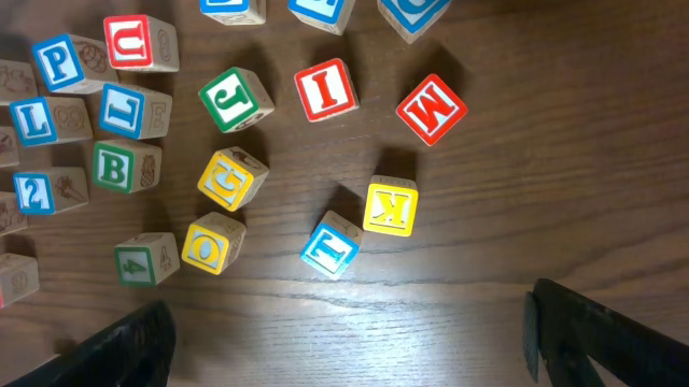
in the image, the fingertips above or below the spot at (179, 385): above
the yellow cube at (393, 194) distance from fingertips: 125 mm
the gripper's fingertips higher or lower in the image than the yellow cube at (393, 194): lower
